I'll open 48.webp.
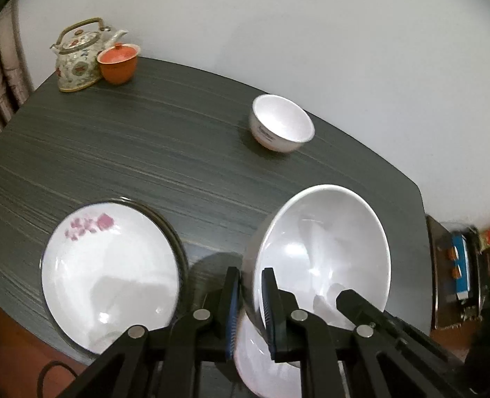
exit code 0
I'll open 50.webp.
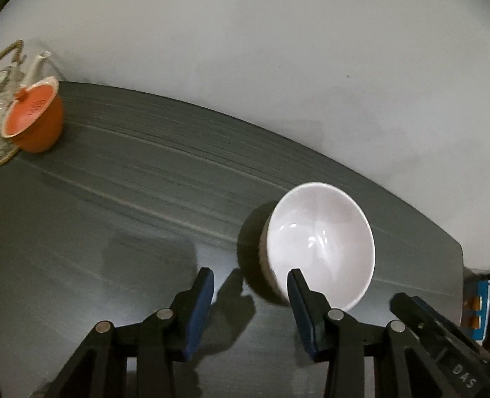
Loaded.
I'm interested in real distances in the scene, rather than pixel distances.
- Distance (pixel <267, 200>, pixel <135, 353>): 0.19 m.
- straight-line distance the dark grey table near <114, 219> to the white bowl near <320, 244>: 0.19 m.
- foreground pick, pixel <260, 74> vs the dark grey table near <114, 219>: The dark grey table near <114, 219>.
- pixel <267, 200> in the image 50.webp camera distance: 0.23 m.
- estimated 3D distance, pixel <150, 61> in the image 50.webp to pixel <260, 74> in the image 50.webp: 0.15 m.
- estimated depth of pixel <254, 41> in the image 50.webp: 0.19 m.
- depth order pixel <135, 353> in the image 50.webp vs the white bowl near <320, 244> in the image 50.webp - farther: The white bowl near <320, 244> in the image 50.webp.
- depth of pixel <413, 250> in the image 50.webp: 0.26 m.
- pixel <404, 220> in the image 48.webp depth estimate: 0.41 m.
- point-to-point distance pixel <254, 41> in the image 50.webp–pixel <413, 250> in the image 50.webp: 0.37 m.
